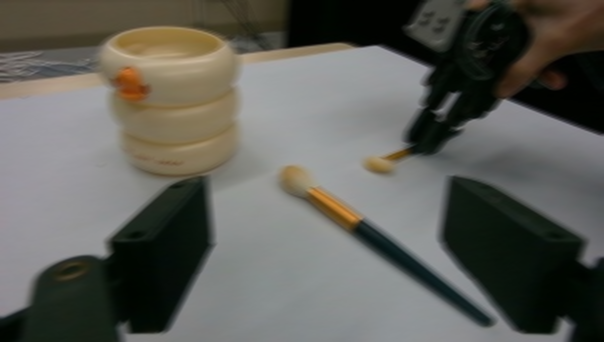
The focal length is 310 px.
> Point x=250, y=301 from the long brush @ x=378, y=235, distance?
~3.9 inches
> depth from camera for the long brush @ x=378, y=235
~8.8 inches
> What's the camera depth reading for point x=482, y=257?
~3.3 inches
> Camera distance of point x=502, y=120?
~16.9 inches
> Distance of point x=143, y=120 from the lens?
~8.8 inches
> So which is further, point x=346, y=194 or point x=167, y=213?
point x=346, y=194
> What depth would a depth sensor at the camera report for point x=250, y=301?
~7.4 inches
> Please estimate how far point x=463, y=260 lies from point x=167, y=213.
~3.3 inches
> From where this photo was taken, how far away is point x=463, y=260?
~3.6 inches
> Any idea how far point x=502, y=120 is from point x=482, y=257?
~16.8 inches
